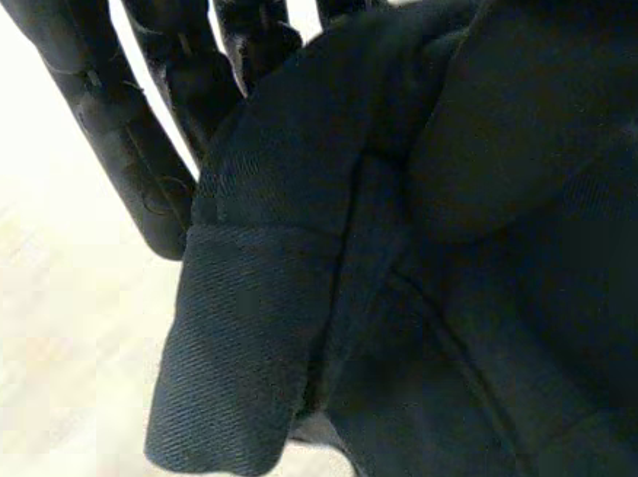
**Next, the distance between pixel (114, 415) and pixel (95, 325). Measure in inches.**
Just about 3.7 inches.

**How far is pixel (82, 384) to pixel (99, 450)? Measure in inches.**
approx 2.6 inches

**Give the depth of pixel (99, 450) relative to the camera. Measure in inches.**
I'd say 21.7 inches.

**How far from the camera would you say pixel (57, 201) is? Measure in inches.**
Pixel (57, 201) sits about 24.7 inches away.

**Check: pixel (82, 384) nearer than 10 inches to camera?**
nope

**How far is pixel (95, 325) from where the picture was taken? Measure in inches.**
Depth: 23.1 inches.

